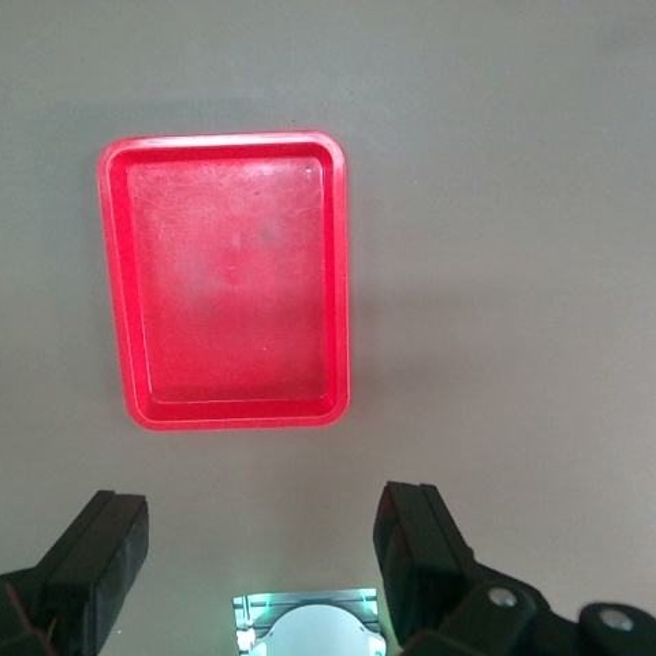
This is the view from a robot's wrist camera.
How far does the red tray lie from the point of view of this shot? About 23.6 inches.
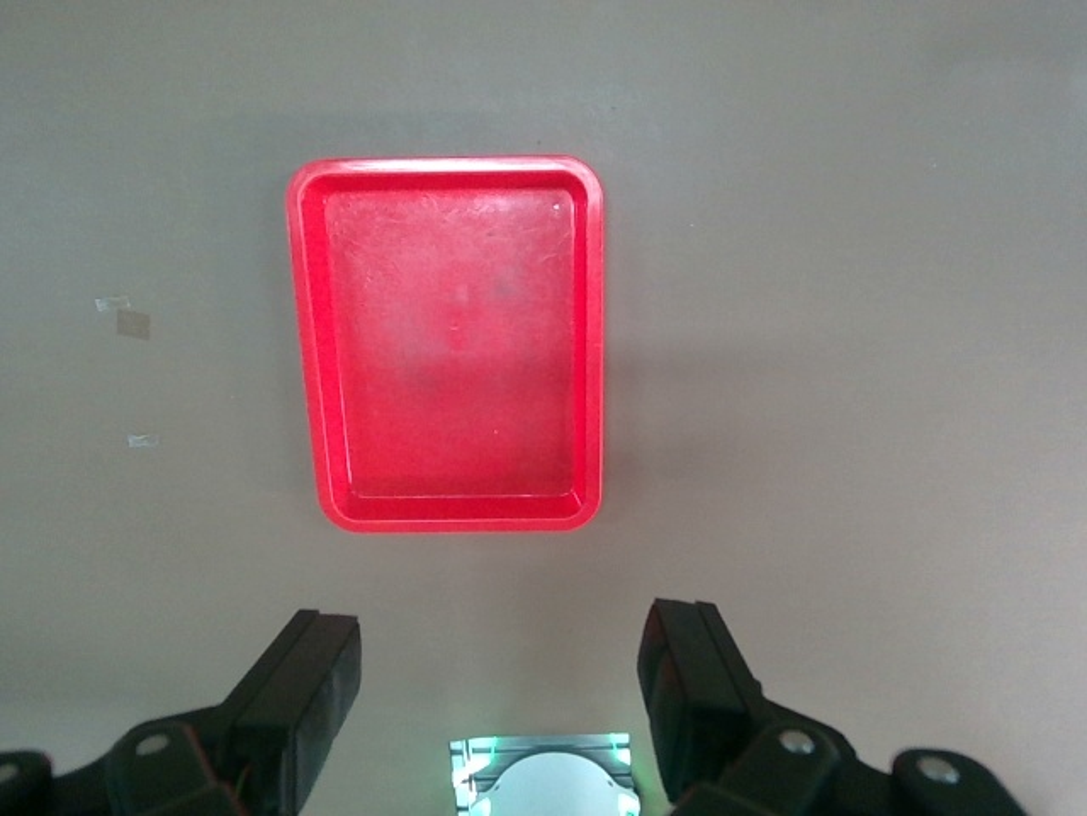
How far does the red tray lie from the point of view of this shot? About 23.0 inches.
